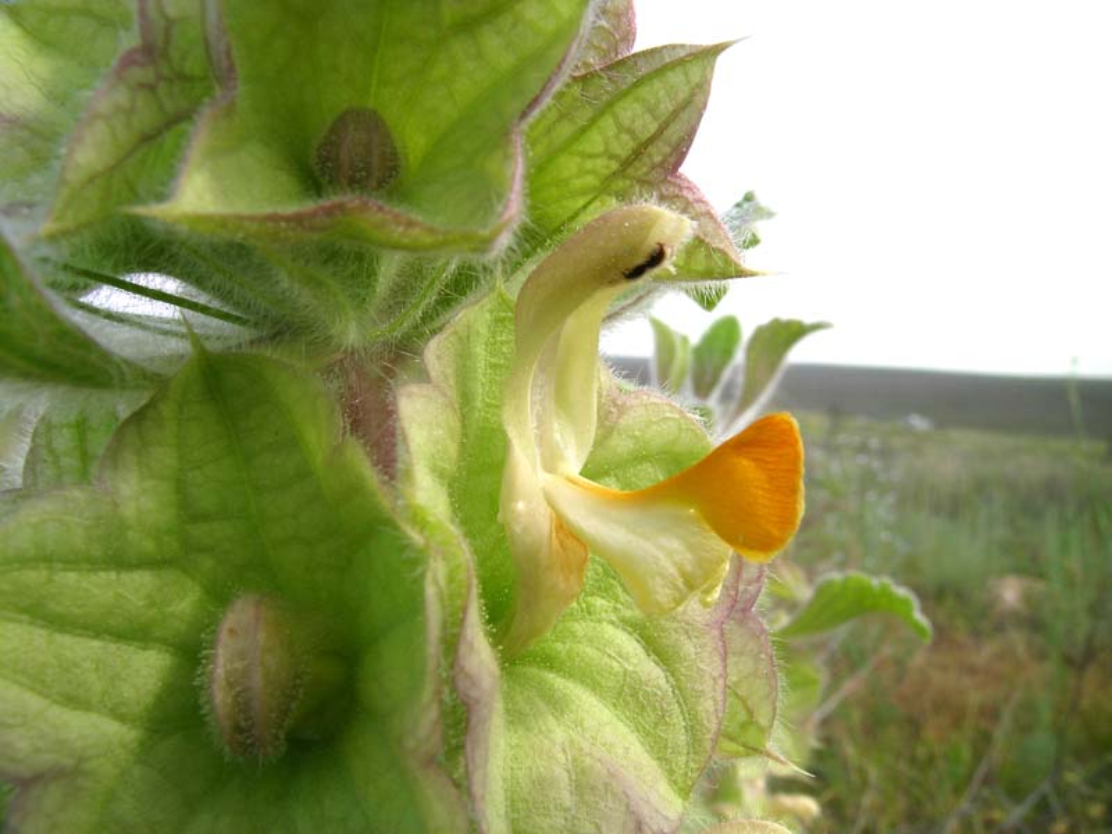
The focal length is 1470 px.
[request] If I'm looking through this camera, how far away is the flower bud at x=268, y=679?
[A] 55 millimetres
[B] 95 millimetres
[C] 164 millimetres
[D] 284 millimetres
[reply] [B] 95 millimetres
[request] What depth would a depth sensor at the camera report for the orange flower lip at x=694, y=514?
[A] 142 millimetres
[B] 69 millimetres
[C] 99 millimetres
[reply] [C] 99 millimetres
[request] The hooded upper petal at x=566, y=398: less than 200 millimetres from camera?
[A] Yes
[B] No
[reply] [A] Yes
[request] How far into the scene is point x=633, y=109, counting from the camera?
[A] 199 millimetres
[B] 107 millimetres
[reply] [B] 107 millimetres
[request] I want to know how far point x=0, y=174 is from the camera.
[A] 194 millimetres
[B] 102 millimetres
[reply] [B] 102 millimetres
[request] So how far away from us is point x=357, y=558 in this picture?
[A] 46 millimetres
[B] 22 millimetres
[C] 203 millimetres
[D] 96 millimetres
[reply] [D] 96 millimetres
